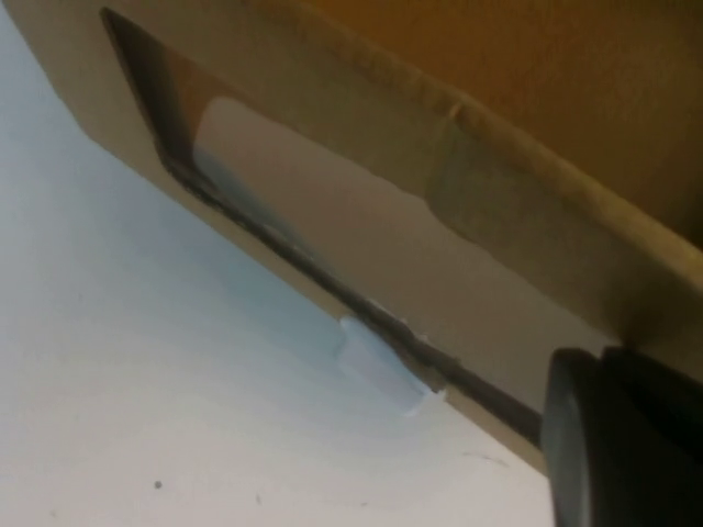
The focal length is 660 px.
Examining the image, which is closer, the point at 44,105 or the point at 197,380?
the point at 197,380

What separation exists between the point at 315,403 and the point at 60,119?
0.234 metres

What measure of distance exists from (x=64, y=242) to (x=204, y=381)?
0.113 m

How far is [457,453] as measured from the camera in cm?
34.1

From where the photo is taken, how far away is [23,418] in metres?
0.320

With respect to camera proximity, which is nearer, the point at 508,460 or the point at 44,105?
the point at 508,460

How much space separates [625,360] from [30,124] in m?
0.393

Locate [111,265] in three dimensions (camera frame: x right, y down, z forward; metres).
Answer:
(-0.127, -0.003, 0.365)

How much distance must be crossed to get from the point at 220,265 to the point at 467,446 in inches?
6.54

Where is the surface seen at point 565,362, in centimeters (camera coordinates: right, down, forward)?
(3.5, 1.4, 10.5)

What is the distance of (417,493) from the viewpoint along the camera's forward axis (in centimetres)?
32.9

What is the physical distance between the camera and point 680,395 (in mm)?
88

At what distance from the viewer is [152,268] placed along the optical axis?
36.8 centimetres

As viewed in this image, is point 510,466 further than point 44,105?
No

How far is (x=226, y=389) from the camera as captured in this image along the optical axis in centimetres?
34.1

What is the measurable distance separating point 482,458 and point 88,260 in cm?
23.5

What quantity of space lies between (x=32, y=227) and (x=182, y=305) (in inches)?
3.76

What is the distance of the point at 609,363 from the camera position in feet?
0.334

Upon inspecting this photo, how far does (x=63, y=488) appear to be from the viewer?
308 millimetres

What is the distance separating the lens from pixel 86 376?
0.334 m

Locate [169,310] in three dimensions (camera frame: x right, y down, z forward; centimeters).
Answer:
(-9.3, 2.1, 35.7)
